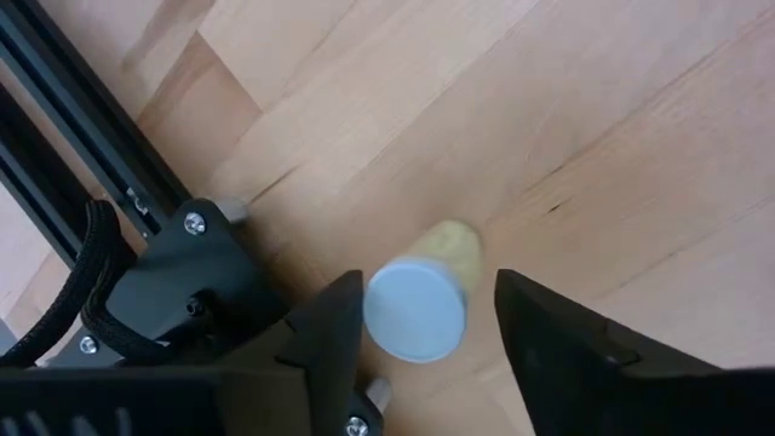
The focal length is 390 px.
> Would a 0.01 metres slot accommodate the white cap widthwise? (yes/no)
no
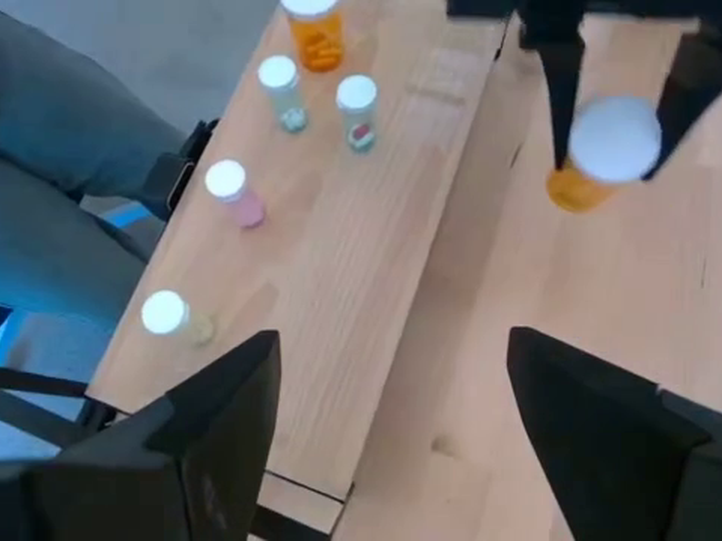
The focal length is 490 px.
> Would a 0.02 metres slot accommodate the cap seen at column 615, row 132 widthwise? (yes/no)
no
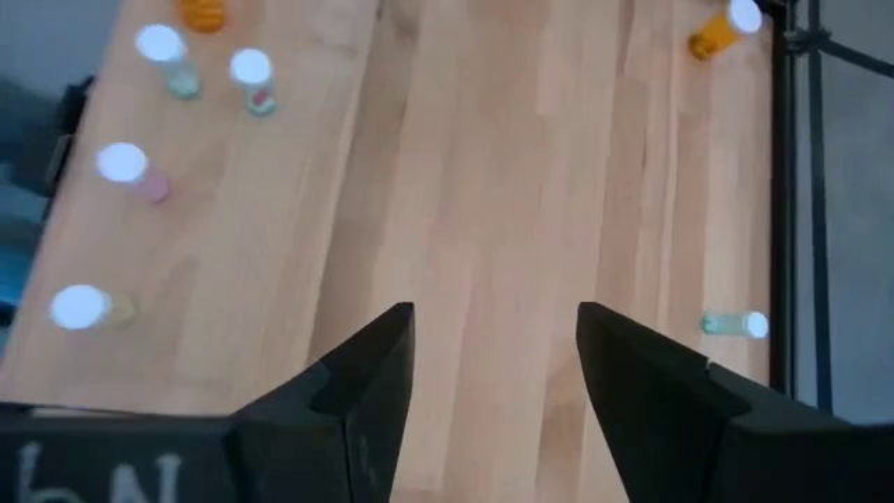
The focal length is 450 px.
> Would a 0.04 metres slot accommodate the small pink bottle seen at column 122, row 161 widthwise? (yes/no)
yes
